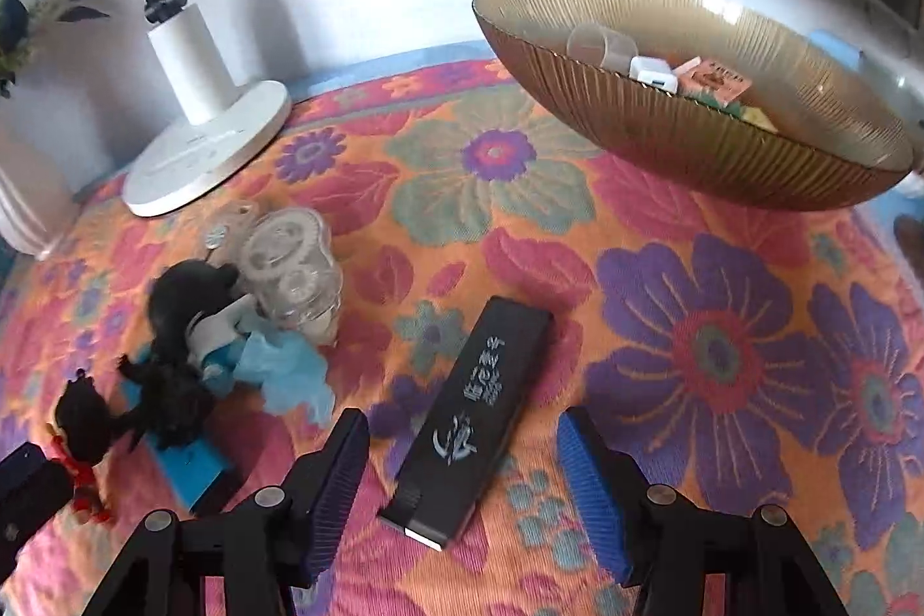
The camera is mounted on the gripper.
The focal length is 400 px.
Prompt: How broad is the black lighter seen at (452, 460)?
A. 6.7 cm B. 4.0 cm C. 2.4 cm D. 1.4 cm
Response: C. 2.4 cm

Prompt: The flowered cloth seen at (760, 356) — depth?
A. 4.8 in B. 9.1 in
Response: A. 4.8 in

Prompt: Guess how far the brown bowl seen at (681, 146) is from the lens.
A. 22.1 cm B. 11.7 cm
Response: B. 11.7 cm

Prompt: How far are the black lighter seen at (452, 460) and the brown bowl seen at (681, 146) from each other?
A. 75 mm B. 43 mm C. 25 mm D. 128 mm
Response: D. 128 mm

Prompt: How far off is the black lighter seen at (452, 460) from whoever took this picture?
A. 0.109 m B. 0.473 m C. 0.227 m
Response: A. 0.109 m

